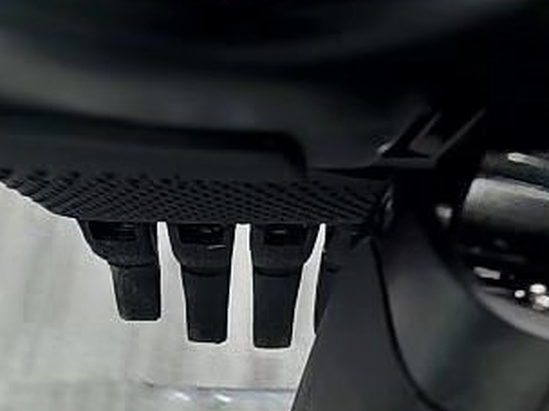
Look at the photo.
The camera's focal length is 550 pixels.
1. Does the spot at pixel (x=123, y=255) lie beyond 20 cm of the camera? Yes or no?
no
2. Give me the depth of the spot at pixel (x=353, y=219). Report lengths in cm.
8.1 cm
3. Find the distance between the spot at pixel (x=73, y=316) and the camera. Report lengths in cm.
69.2 cm
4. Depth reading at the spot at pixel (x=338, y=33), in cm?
5.2 cm
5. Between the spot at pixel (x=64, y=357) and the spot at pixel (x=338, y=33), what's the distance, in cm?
69.5 cm
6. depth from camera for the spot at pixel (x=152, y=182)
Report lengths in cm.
7.5 cm
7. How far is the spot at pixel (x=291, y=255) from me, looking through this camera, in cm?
12.2 cm
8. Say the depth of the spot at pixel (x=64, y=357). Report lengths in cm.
65.8 cm
